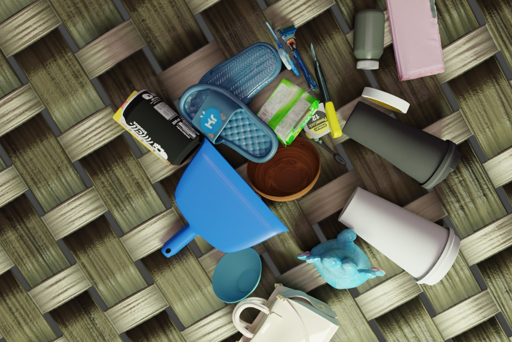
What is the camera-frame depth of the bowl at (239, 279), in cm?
91.8
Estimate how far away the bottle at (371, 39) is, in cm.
85.8
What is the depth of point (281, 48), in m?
0.84
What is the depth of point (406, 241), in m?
0.82
